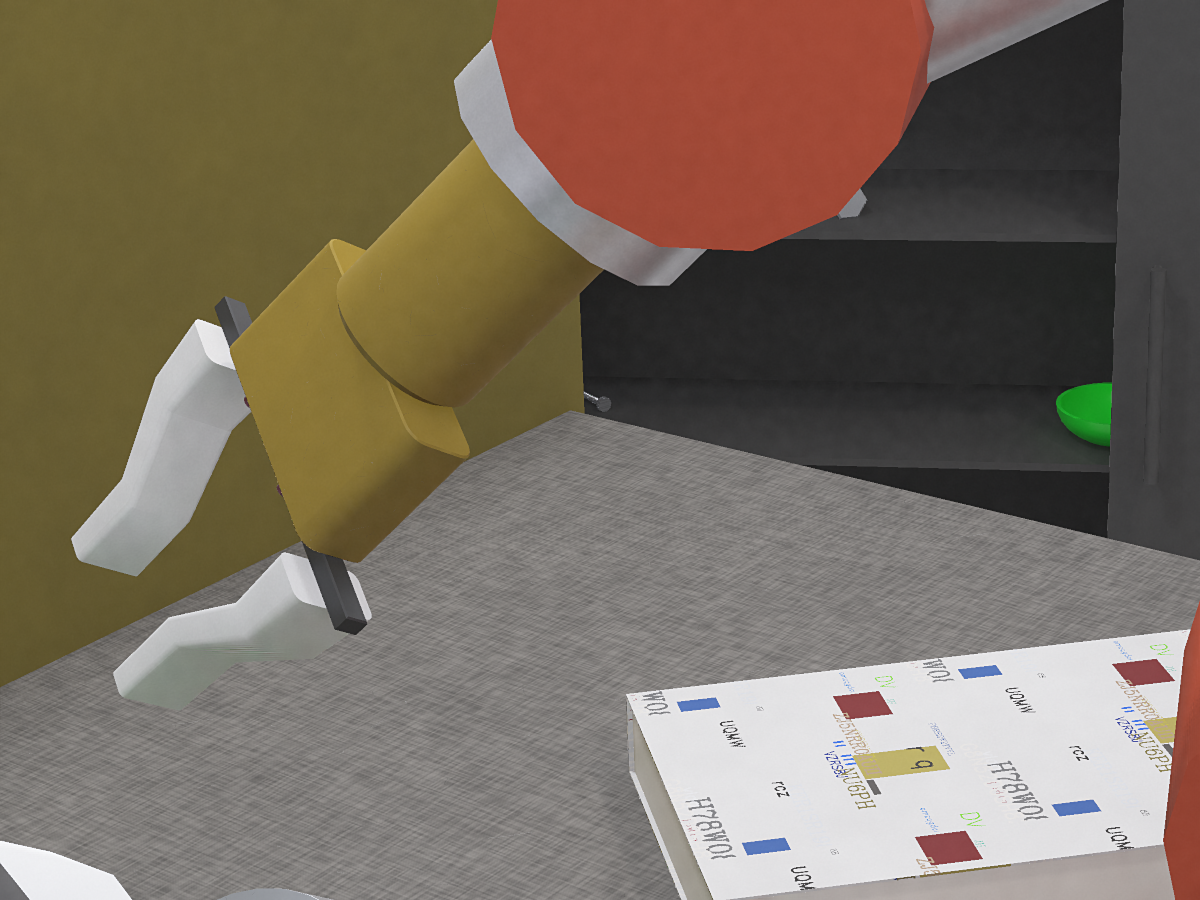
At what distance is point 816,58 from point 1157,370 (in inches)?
53.44

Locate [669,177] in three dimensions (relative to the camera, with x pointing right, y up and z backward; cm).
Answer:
(1.7, 6.7, -68.3)

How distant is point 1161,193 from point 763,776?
3.444 ft

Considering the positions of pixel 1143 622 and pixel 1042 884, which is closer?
pixel 1042 884

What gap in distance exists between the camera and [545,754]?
111.3 centimetres

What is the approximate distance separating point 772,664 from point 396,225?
0.470 metres

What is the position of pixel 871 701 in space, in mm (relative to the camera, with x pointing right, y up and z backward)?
(105, -97, -1070)

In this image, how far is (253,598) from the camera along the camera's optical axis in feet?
2.530

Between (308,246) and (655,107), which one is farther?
(308,246)

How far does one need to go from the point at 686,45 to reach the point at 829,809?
398 millimetres

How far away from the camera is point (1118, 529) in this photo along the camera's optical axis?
2.062 m

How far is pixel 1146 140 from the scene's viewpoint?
76.84 inches

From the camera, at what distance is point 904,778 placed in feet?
3.318

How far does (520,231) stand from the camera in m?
0.731

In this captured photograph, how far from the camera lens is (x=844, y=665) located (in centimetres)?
117.8

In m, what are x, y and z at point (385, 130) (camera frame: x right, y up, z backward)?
(-0.102, 0.152, -1.316)

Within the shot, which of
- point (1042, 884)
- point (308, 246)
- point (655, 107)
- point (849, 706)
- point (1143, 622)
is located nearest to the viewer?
point (655, 107)

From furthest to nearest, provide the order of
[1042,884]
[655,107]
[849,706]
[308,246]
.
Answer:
[308,246] > [849,706] > [1042,884] > [655,107]

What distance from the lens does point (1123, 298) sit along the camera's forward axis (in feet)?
6.550

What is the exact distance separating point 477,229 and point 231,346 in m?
0.110

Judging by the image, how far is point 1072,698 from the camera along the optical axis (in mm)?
1066

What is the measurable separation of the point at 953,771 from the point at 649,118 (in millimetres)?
408

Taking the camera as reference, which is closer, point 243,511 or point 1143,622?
point 1143,622
